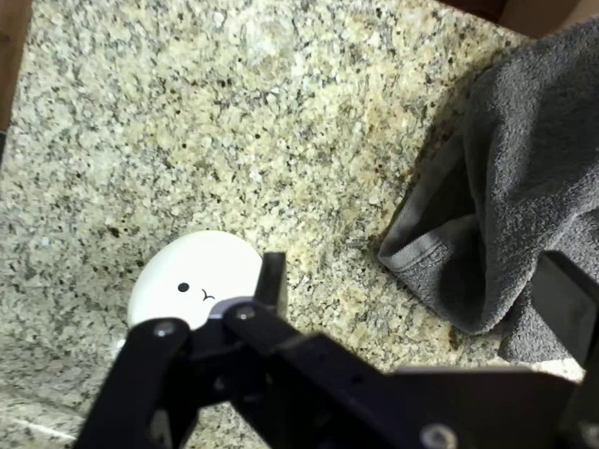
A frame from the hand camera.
Q: Locate the cloth and estimate the distance from the camera (centimetres).
A: (588,162), 35.8 cm
Q: distance camera the spot at pixel (548,194)
In centimetres, please. Reply in plain English.
A: It's 36.7 cm away.
Q: Do you see a desk anywhere? Write 1 for yes and 0 for no.
A: 1
